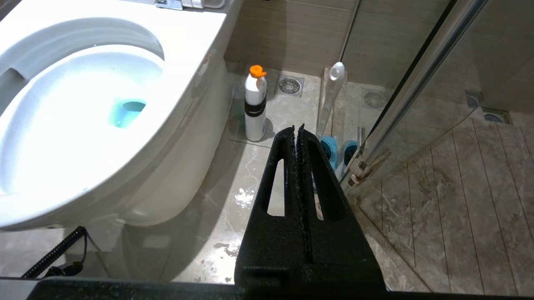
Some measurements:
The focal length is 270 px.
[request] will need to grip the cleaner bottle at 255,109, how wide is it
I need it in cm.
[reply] approximately 6.1 cm
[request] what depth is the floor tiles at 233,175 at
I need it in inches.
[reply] approximately 31.7 in
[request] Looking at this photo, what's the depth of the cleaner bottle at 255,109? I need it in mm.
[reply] approximately 735 mm
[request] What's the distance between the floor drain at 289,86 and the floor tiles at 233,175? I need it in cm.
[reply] approximately 42.2 cm
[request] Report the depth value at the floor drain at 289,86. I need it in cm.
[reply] approximately 101.3 cm
